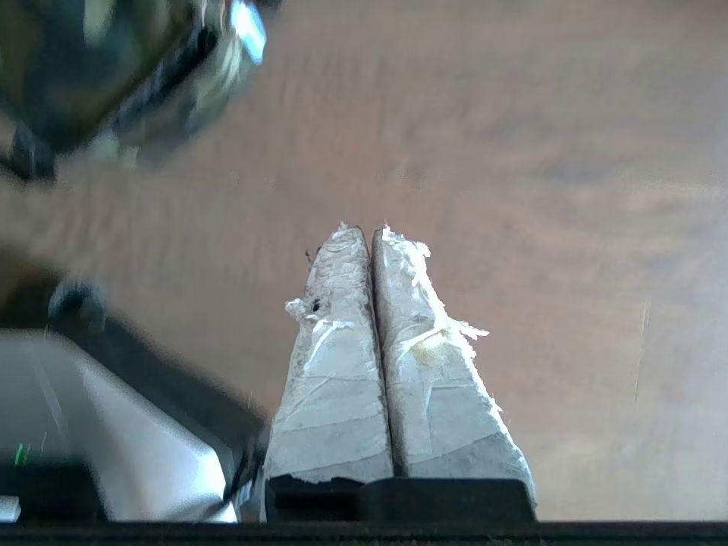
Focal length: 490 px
- Which sits in front relative to the camera, pixel column 58, row 214 or pixel column 73, row 106?
- pixel column 73, row 106
- Need to know the nearer one: pixel column 30, row 403 or pixel column 679, row 442.
- pixel column 30, row 403
- Under 800 millimeters from the camera, pixel column 554, row 122?
- yes
- How far away from the viewer does pixel column 692, row 278 sit?
- roughly 591 millimeters
- depth from camera for pixel column 196, row 288
- roughly 577 millimeters
